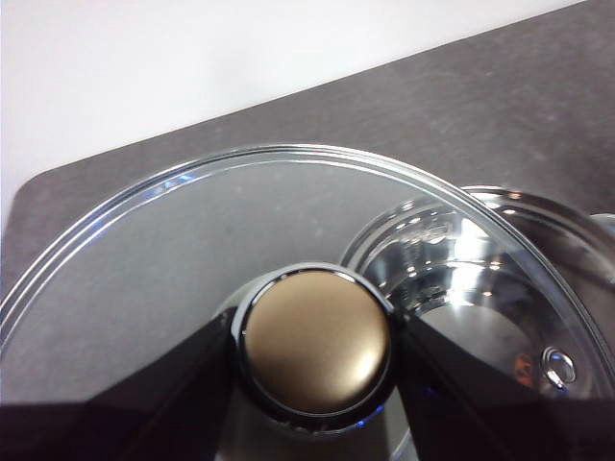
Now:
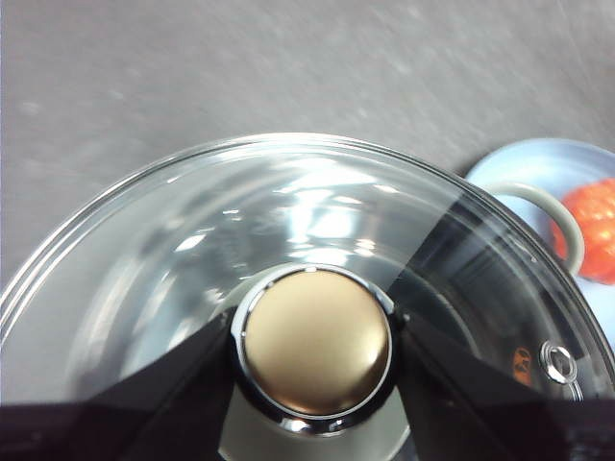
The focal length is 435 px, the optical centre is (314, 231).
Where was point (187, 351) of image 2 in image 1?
on the gripper
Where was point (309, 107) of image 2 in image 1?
[464, 180]
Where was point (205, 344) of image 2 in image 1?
on the gripper
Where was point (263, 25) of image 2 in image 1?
[433, 129]
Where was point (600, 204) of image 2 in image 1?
out of view
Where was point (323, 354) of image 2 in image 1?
moved
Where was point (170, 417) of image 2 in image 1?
on the gripper
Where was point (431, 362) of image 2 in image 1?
on the gripper
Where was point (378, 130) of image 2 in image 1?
hidden
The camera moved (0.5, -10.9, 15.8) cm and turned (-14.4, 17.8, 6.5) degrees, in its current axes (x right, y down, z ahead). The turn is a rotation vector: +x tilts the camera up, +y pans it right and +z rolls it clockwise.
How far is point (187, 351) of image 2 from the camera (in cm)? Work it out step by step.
In image 1: it moves with the camera, so can't triangulate
Depth ≈ 9.9 cm
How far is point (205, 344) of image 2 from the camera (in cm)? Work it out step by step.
In image 1: it moves with the camera, so can't triangulate
Depth ≈ 10.3 cm
